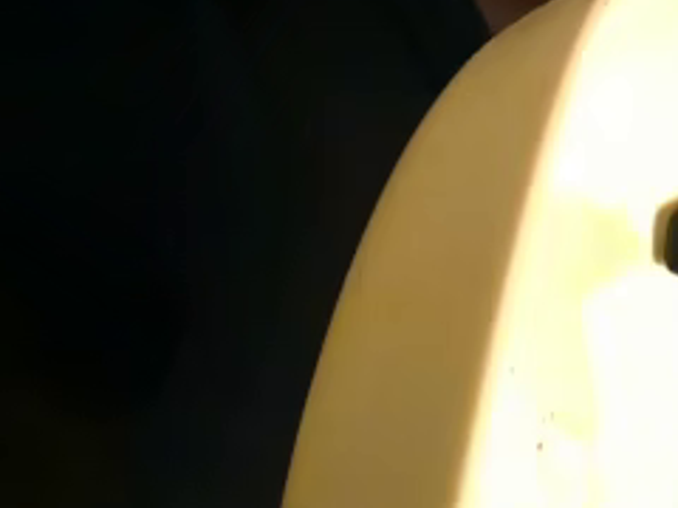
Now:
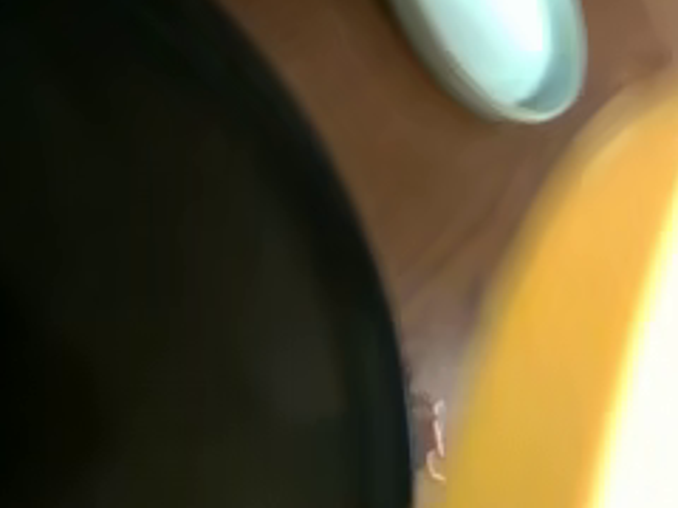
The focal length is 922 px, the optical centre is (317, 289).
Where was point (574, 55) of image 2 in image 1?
out of view
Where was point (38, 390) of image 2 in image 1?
[234, 320]
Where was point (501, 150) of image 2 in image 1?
out of view
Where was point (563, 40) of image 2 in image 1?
out of view
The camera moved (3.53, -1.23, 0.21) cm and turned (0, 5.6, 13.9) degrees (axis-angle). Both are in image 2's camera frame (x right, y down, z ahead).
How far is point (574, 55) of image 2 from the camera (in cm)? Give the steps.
Same point in image 1: out of view, so can't triangulate
Estimated depth ≈ 59.3 cm
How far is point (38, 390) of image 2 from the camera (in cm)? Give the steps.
Same point in image 1: (234, 320)
Lens distortion: small
With the camera's turn undone = (234, 320) rotated by (0, -5.6, -13.9) degrees = (153, 351)
Parallax in x = 153 - 38 = 115 px
Pixels from centre = 153 - 317 = -164 px
Depth = (focal length * move right - pixels from centre * move ahead) / parallax = (922 * 3.53 - (-164) * 0.21) / 115 = (3254.66 - (-34.44)) / 115 = 3289.1 / 115 = 28.6 cm
